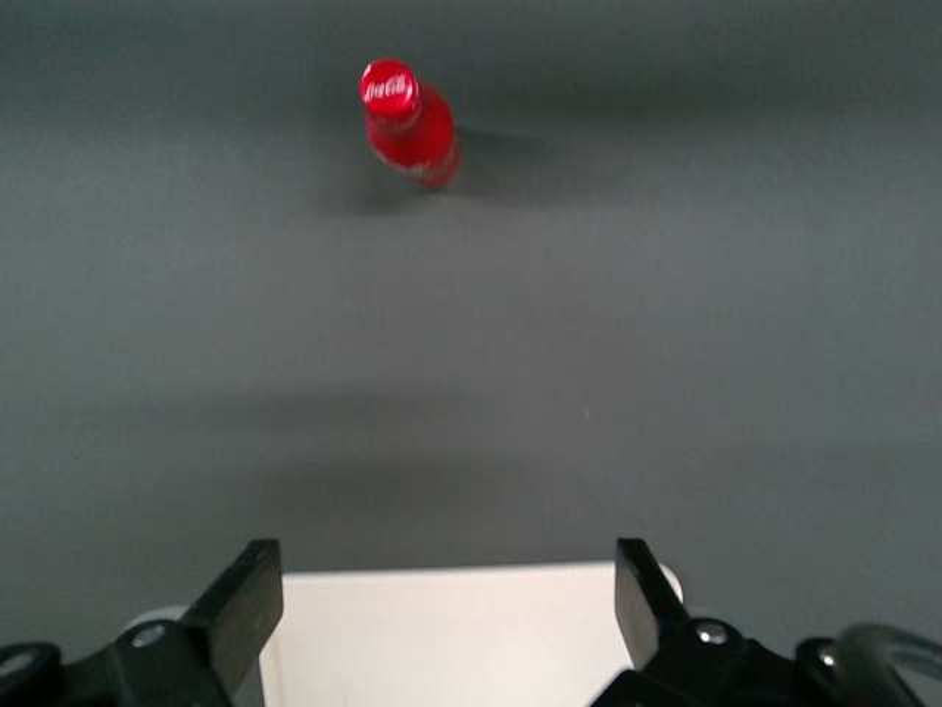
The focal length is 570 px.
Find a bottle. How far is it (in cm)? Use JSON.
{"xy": [409, 125], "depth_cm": 29.7}
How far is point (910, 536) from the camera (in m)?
0.504
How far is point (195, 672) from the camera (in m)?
0.095
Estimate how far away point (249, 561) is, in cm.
12.7
